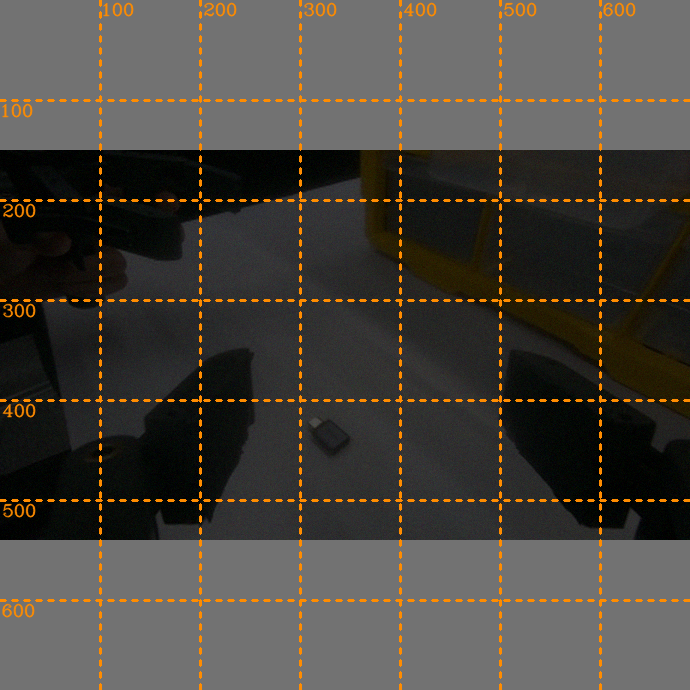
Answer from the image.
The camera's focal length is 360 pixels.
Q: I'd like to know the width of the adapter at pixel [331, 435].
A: Around 1.6 cm across.
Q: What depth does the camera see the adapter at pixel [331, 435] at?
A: Its depth is about 20.5 cm.
